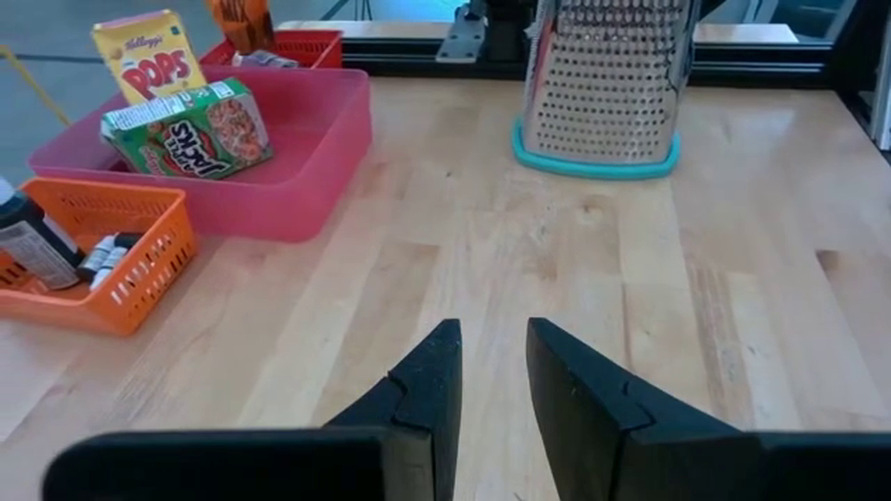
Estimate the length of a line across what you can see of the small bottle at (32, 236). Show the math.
True span ~ 3.7 cm
Edge pixels: (14, 258), (49, 218)
Span in pixels = sqrt((49 - 14)**2 + (258 - 218)**2) = 53 px
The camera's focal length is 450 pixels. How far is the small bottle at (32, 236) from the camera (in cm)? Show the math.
Depth = focal length * true span / span in pixels = 450 * 3.7 / 53 = 31.4 cm
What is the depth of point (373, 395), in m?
0.068
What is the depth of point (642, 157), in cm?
39.8
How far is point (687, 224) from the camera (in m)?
0.364
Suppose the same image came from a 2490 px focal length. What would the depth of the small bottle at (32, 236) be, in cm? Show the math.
Depth = focal length * true span / span in pixels = 2490 * 3.7 / 53 = 173.8 cm
